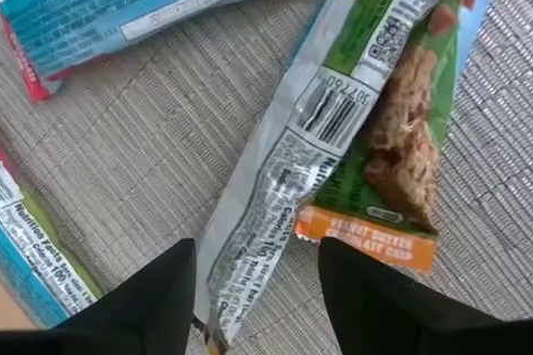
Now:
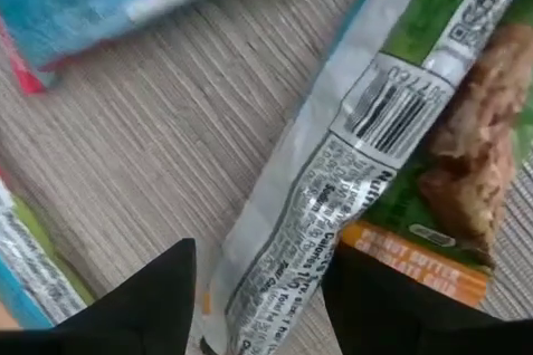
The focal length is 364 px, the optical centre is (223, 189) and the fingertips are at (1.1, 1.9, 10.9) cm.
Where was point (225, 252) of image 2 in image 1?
[207, 232]
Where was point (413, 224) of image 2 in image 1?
[369, 207]
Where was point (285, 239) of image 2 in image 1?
[254, 215]
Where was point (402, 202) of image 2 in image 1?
[356, 190]
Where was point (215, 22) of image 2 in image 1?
[197, 40]
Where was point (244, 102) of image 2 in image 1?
[222, 106]
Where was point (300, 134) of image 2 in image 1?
[265, 131]
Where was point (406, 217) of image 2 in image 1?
[361, 202]
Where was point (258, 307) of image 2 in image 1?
[233, 272]
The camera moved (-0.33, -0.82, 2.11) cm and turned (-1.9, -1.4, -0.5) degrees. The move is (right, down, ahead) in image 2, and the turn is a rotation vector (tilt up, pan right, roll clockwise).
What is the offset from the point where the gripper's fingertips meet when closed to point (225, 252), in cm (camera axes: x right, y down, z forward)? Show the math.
In image 1: (207, 232)
Lens distortion: small
Without the rotation = (207, 232) rotated by (1.9, 1.4, 0.5) degrees = (216, 220)
Shift in y = 220 − 252 = -32 px
Pixels from centre = 220 − 189 = 31 px
Depth = (focal length × move down − pixels from centre × move ahead) / shift = (364 × (-0.82) − 31 × 2.11) / (-32) = (-298.48 − 65.41) / (-32) = -363.89 / (-32) = 11.4 cm
Right of the camera = (x − centre x) × depth / focal length = (225 − 223) × 11.4 / 364 = 0.1 cm
Down from the camera = (y − centre y) × depth / focal length = (252 − 189) × 11.4 / 364 = 2.0 cm
Offset = (right, down, depth) − fingertips = (0.1, 2.0, 11.4) − (1.1, 1.9, 10.9) = (-1.0, 0.1, 0.5) cm
Would closing now pinch that exact spot? yes
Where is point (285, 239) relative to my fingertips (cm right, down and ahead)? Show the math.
In image 1: (254, 215)
Lens distortion: small
Without the rotation = (254, 215) rotated by (1.9, 1.4, 0.5) degrees = (263, 203)
Shift in y = 203 − 239 = -36 px
Pixels from centre = 203 − 189 = 14 px
Depth = (focal length × move down − pixels from centre × move ahead) / shift = (364 × (-0.82) − 14 × 2.11) / (-36) = (-298.48 − 29.54) / (-36) = -328.02 / (-36) = 9.1 cm
Right of the camera = (x − centre x) × depth / focal length = (285 − 223) × 9.1 / 364 = 1.5 cm
Down from the camera = (y − centre y) × depth / focal length = (239 − 189) × 9.1 / 364 = 1.2 cm
Offset = (right, down, depth) − fingertips = (1.5, 1.2, 9.1) − (1.1, 1.9, 10.9) = (0.4, -0.7, -1.8) cm
Would closing now pinch that exact spot? maybe
